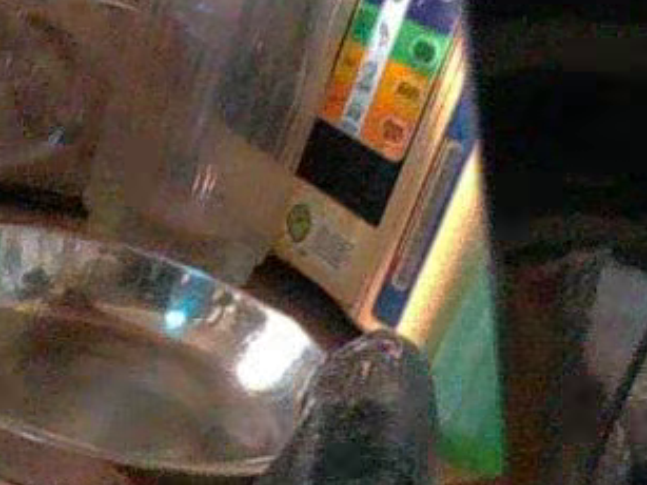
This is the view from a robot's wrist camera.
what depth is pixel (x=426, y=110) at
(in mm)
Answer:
390 mm
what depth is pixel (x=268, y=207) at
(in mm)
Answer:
445 mm
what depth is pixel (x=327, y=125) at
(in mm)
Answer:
436 mm
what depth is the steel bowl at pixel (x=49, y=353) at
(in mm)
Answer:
313 mm
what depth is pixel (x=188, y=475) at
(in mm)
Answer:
223 mm
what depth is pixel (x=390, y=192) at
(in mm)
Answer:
398 mm
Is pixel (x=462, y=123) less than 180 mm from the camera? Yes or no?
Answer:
No
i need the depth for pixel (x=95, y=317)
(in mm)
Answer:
332 mm
